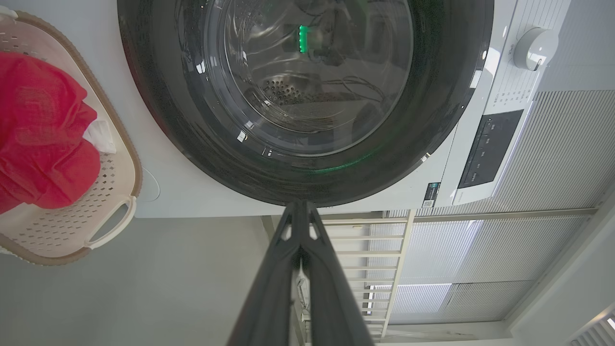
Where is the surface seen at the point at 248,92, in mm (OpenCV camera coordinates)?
(-102, -156, 393)

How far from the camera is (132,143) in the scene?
0.419m

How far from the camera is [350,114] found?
392 mm

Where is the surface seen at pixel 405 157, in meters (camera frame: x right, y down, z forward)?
(0.158, -0.044, 0.381)

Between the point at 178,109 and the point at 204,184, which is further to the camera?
the point at 204,184

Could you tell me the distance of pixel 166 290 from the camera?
2.217ft

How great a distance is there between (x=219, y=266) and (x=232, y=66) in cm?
88.4

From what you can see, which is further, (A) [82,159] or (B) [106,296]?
(B) [106,296]

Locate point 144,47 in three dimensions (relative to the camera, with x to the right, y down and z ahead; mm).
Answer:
(-218, -183, 300)

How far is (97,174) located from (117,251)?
0.234m

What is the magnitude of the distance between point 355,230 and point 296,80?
166.5 centimetres

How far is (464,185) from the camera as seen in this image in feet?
1.544

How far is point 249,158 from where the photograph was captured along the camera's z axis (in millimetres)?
406

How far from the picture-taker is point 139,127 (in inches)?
16.04

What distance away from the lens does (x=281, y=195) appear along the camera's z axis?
43.7 centimetres

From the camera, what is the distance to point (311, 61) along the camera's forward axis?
0.365m

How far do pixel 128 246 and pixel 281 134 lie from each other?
475 millimetres

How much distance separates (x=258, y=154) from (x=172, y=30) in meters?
0.206

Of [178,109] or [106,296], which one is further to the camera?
[106,296]

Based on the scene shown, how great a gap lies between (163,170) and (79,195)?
13.6 centimetres

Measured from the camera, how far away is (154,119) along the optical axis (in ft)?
1.311
